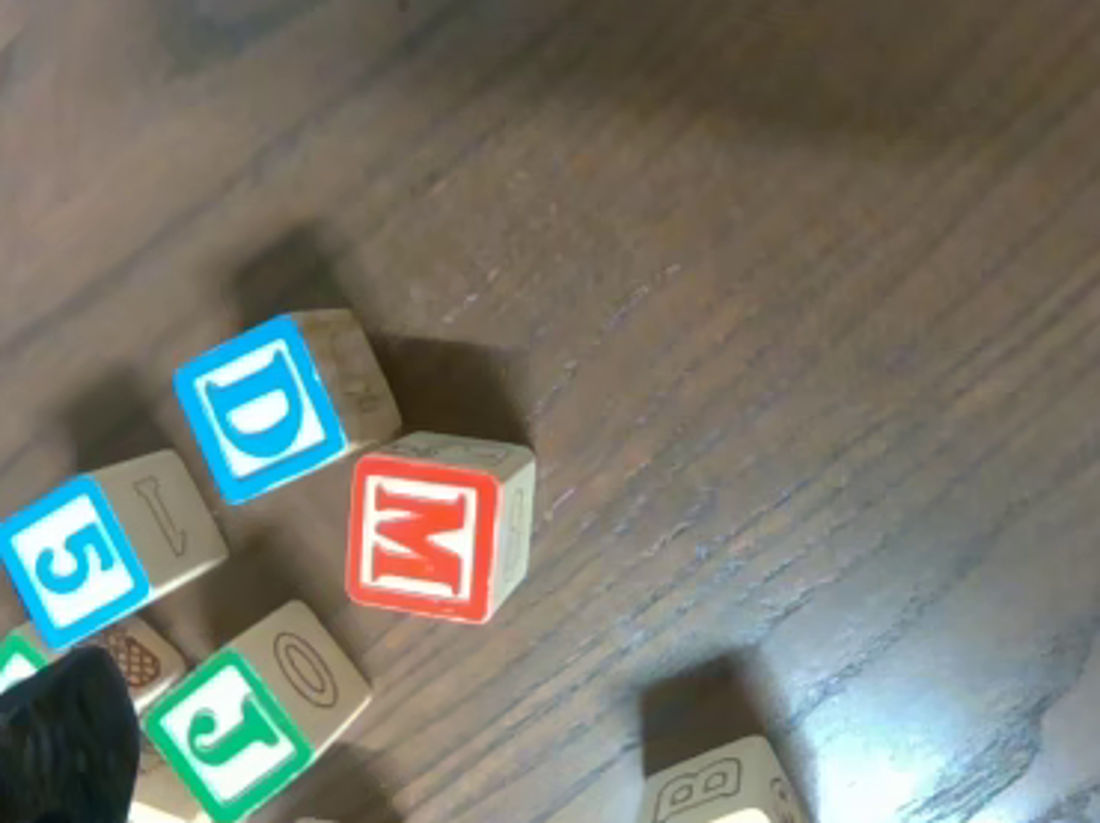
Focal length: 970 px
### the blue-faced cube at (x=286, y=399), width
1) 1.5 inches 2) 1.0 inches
1

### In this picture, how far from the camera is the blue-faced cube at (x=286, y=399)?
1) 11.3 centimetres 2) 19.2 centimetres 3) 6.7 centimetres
2

